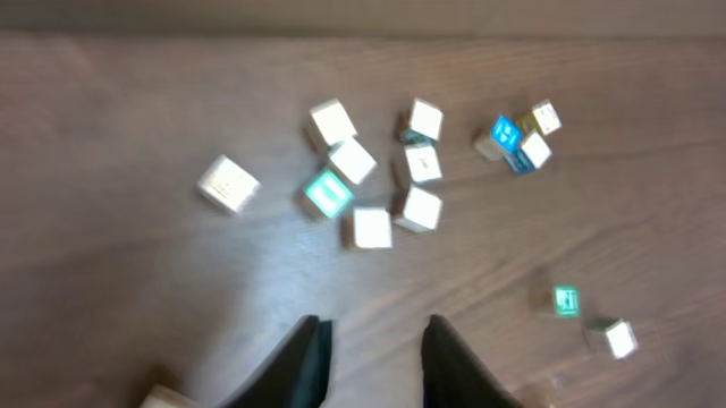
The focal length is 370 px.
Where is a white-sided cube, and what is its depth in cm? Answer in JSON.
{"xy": [228, 185], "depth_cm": 27.1}
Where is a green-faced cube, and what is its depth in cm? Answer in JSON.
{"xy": [326, 193], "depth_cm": 29.8}
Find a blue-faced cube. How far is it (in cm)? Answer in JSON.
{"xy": [497, 142], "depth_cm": 37.0}
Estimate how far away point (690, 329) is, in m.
0.484
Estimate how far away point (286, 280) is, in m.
0.306
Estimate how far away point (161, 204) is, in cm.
28.1
